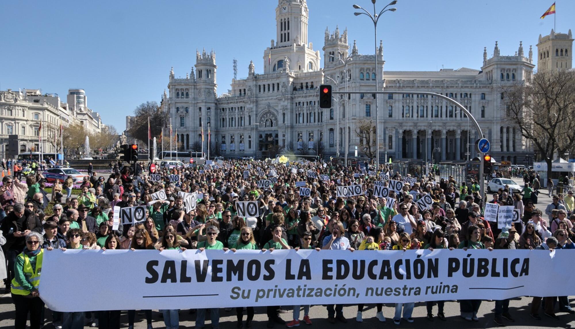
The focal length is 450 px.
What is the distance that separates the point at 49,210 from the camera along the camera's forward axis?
16375 millimetres

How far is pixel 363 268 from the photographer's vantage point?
7.14 meters

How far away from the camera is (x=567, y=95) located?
38.5m

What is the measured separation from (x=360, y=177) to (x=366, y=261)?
18618mm

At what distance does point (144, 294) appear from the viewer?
6594 millimetres

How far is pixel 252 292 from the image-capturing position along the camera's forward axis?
6.89 metres

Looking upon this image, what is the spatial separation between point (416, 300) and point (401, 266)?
62cm

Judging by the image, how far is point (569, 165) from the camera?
3412cm

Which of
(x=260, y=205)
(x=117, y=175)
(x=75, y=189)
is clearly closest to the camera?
(x=260, y=205)

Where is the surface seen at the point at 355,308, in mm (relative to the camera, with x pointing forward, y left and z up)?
(8172, -1232, -2605)

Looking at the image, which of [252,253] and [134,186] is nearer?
[252,253]

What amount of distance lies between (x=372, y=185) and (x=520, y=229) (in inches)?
358

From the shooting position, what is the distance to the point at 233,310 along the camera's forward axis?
820 cm

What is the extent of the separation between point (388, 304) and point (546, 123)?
40464 mm

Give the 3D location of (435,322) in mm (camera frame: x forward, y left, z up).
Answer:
(7504, -2461, -2620)

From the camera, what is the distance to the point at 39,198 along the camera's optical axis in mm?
10641

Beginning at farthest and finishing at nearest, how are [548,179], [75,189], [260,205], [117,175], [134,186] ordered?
[548,179] → [75,189] → [117,175] → [134,186] → [260,205]

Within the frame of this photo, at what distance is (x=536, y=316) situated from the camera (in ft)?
25.3

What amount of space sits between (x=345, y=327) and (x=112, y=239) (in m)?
3.90

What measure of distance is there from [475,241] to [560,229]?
159 centimetres

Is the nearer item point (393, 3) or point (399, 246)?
point (399, 246)

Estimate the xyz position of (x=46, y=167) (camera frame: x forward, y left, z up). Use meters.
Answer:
(52.44, 27.88, -0.33)

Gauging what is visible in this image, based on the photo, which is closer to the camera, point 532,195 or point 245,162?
point 532,195
